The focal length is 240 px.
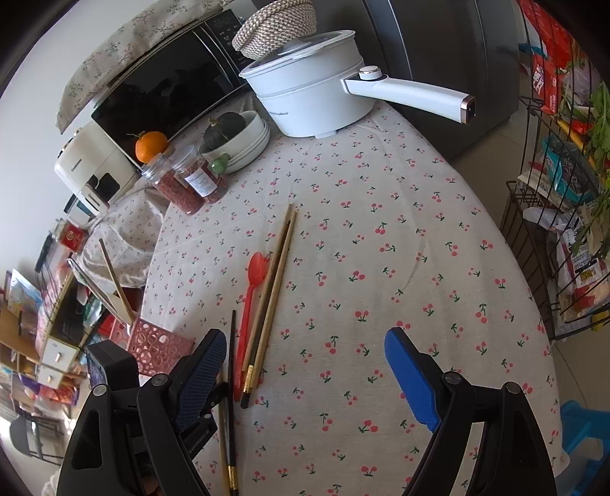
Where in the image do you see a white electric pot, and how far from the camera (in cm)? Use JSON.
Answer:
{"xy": [317, 95], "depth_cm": 31.3}

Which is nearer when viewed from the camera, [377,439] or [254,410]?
[377,439]

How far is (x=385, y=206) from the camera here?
0.277 metres

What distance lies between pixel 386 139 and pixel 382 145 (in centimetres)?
1.9

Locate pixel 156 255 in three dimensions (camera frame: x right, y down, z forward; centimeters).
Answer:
(-33.3, -2.8, 44.4)

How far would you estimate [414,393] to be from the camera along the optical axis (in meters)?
0.076

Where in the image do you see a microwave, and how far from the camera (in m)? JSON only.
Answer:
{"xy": [172, 88], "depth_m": 0.386}

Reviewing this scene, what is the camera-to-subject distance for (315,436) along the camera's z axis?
7.13 inches

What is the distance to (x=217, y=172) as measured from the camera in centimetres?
39.0

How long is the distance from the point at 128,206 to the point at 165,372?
561mm

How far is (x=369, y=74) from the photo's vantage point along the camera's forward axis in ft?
0.817

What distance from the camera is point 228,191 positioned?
1.431ft

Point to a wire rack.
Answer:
(553, 229)

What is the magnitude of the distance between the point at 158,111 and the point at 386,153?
1.842 feet

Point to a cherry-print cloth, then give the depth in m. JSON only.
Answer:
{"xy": [381, 237], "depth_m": 0.259}

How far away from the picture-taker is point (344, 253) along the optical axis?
0.270 meters

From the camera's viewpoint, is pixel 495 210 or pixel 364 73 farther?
pixel 495 210

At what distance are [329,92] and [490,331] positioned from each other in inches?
15.78

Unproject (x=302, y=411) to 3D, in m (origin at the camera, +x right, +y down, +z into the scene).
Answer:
(-0.005, 0.140, 0.200)

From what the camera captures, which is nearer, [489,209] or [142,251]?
[489,209]

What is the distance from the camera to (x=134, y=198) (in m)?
0.539
